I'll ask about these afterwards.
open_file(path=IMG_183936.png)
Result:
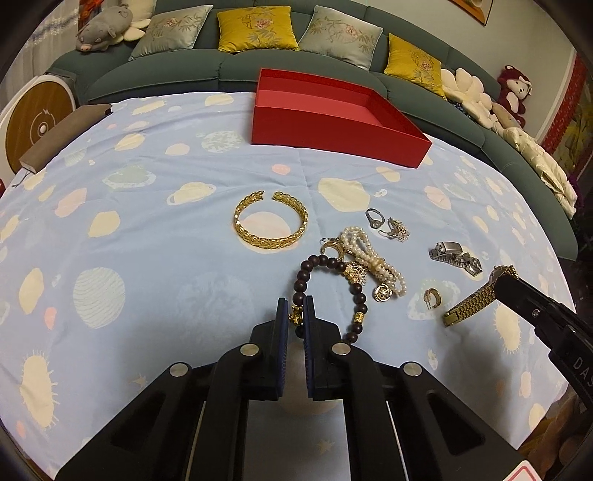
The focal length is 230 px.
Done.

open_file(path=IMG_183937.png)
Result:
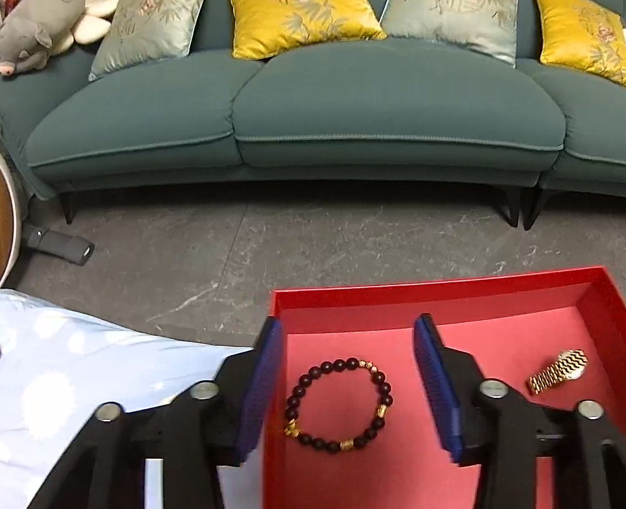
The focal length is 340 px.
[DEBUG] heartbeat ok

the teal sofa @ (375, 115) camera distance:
575 millimeters
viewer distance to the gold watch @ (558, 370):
176 millimeters
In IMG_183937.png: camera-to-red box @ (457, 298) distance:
201 millimeters
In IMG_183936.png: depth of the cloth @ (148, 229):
154 millimeters
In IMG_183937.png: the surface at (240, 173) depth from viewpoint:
731 millimeters
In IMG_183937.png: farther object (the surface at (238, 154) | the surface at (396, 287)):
the surface at (238, 154)
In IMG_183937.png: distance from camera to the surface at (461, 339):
212 millimeters
